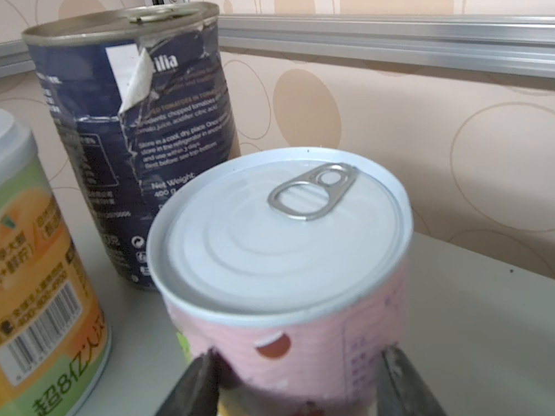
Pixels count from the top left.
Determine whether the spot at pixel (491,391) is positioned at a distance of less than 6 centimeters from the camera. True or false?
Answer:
false
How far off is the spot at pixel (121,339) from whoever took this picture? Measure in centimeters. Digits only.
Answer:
16.1
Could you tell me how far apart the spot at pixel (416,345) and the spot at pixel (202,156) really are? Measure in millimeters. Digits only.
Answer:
105
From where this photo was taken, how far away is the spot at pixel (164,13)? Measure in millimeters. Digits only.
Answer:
153
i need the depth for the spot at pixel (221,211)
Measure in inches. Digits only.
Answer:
4.4
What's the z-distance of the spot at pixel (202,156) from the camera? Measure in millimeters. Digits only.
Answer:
152
